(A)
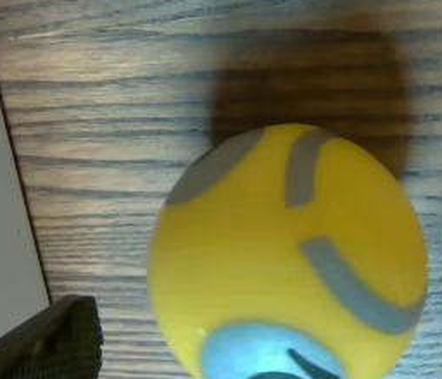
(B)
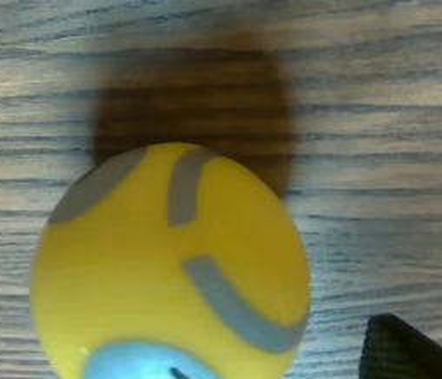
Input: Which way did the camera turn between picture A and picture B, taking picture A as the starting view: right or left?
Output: right
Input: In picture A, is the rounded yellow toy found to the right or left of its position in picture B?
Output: right
